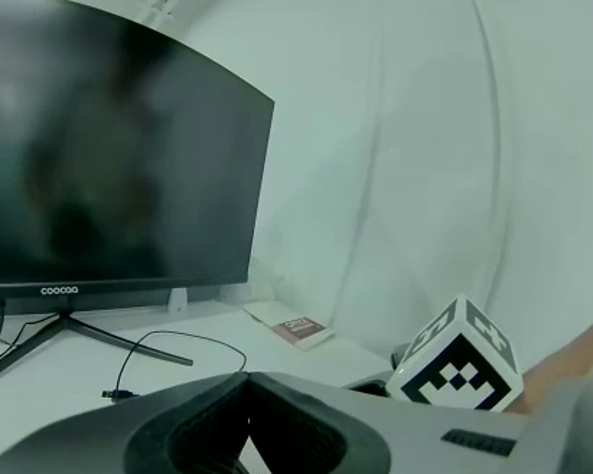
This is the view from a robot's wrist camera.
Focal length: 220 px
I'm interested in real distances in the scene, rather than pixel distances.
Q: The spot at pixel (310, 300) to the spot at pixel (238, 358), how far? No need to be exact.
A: Around 305 mm.
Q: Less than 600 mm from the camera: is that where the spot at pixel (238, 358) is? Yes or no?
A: Yes.
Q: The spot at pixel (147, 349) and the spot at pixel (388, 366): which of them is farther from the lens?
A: The spot at pixel (388, 366).
